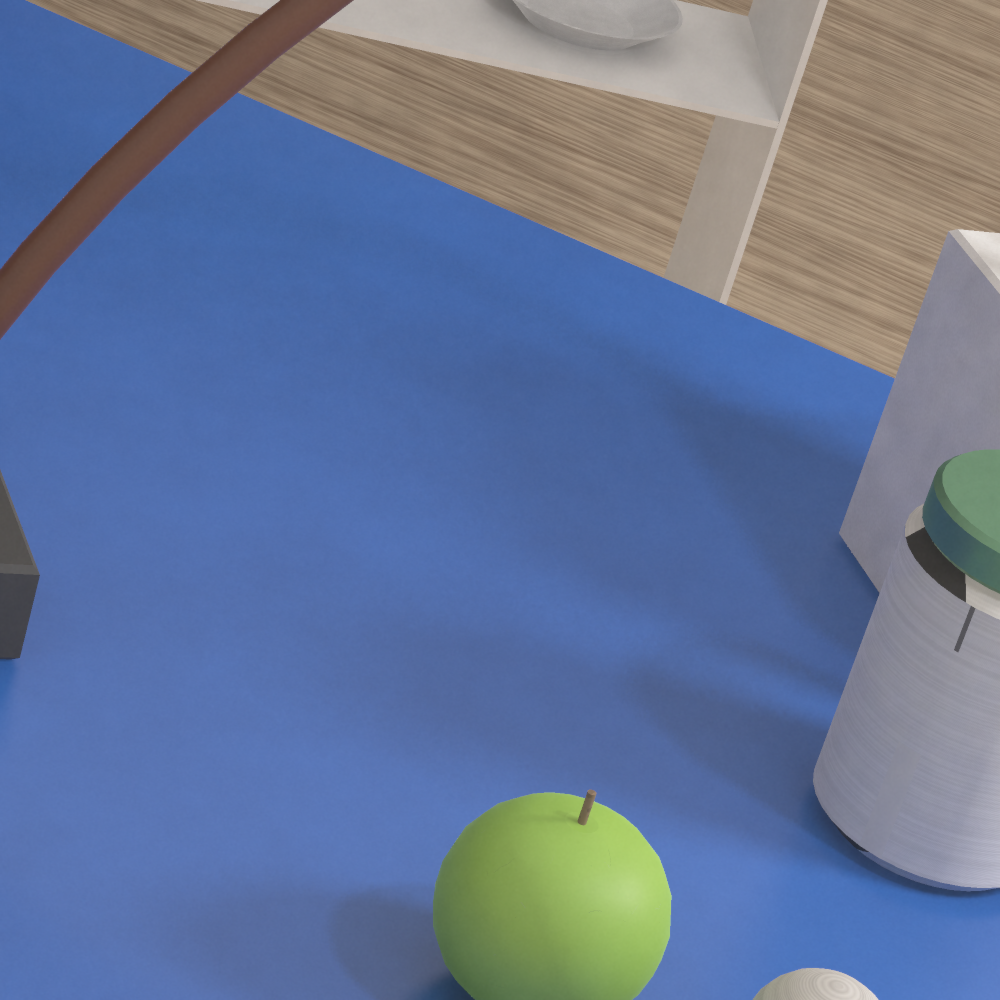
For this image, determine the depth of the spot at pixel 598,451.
1.34m.

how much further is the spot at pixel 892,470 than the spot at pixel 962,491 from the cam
0.17m.

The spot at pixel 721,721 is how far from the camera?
1.20m.

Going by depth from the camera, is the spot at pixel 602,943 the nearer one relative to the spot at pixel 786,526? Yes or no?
Yes.

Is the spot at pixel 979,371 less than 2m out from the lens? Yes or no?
Yes.

